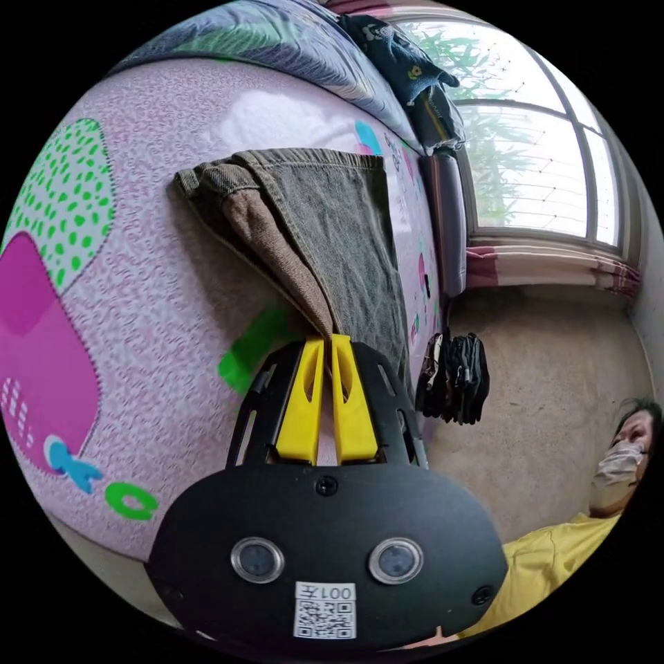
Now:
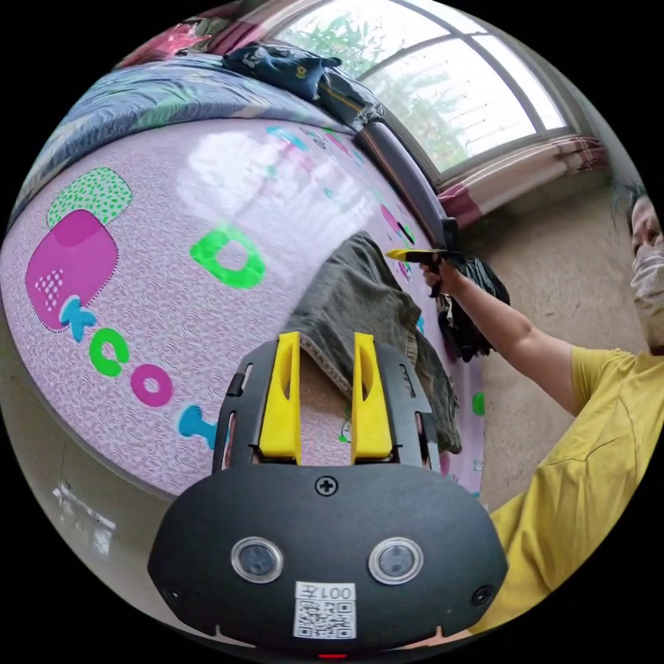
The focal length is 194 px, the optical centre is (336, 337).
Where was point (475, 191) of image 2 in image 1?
[502, 261]
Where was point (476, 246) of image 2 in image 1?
[477, 308]
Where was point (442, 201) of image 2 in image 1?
[468, 256]
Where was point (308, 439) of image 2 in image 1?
hidden
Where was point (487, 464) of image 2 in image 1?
hidden
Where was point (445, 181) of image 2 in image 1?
[478, 236]
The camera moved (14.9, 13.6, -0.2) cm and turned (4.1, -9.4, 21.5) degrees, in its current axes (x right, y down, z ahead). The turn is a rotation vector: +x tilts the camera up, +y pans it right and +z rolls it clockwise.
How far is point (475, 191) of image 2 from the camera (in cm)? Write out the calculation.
Match in image 1: (502, 261)
Lens distortion: too large to triangulate
Depth by eye ≈ 113.2 cm
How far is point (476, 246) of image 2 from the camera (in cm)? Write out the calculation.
Match in image 1: (477, 308)
Lens distortion: too large to triangulate
Depth by eye ≈ 154.6 cm
